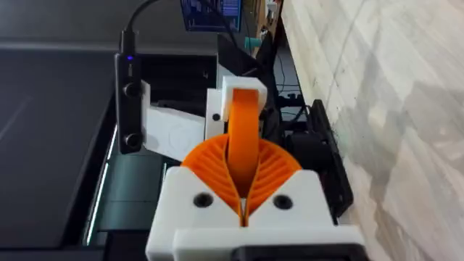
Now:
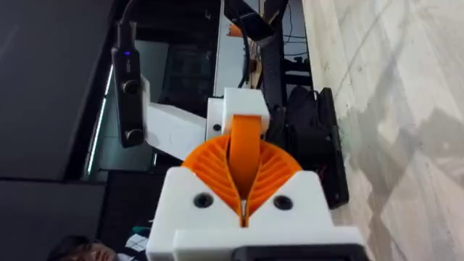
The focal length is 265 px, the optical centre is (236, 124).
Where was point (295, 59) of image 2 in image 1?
[289, 96]
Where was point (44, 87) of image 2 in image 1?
[48, 150]
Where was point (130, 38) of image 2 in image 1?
[132, 43]
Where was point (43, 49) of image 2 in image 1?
[50, 115]
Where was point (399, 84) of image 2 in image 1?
[379, 68]
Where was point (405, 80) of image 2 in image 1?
[383, 63]
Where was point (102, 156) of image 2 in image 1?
[103, 220]
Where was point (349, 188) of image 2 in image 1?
[352, 185]
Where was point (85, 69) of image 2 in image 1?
[88, 131]
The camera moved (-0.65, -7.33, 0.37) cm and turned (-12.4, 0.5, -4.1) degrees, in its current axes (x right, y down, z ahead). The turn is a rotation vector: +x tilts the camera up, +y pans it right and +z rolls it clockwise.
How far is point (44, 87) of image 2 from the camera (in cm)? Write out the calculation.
Same point in image 1: (48, 150)
Lens distortion: small
With the camera's turn undone = (48, 150) rotated by (12.4, -0.5, 4.1) degrees = (44, 79)
Disparity in y = 79 − 87 = -8 px, too small to triangulate
Depth ≈ 239.7 cm
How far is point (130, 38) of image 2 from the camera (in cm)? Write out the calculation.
Same point in image 1: (132, 43)
Lens distortion: small
With the camera's turn undone = (132, 43) rotated by (12.4, -0.5, 4.1) degrees = (128, -34)
Disparity in y = -34 − 38 = -72 px
Pixels from centre = -34 − 124 = -158 px
Depth = (focal length × move down − pixels from centre × move ahead) ÷ disparity = (265 × (-7.33) − (-158) × 0.37) ÷ (-72) = (-1942.45 − (-58.46)) ÷ (-72) = -1883.99 ÷ (-72) = 26.2 cm
